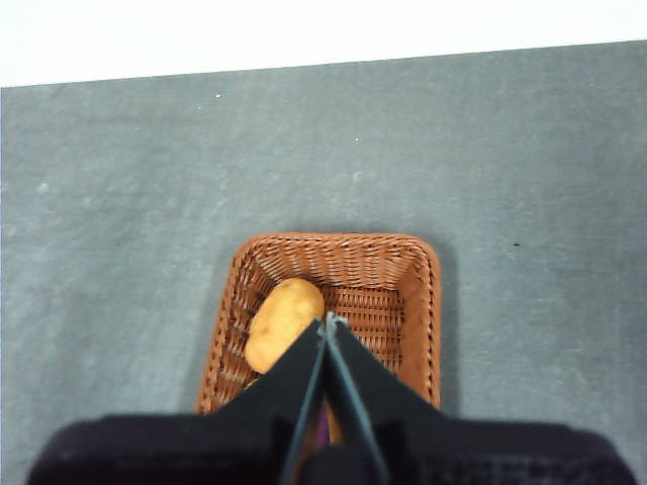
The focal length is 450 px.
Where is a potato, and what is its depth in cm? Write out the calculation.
Location: (290, 307)
Edge pixels: (244, 355), (314, 286)
Span in pixels = √((314 - 244)² + (355 - 286)²) = 98 px
True span ≈ 8.4 cm
Depth = focal length × true span / span in pixels = 450 × 8.4 / 98 = 38.6 cm
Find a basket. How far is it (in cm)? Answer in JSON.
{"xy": [378, 280], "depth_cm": 44.3}
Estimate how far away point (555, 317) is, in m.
0.422
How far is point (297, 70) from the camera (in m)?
0.628
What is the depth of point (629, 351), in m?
0.399
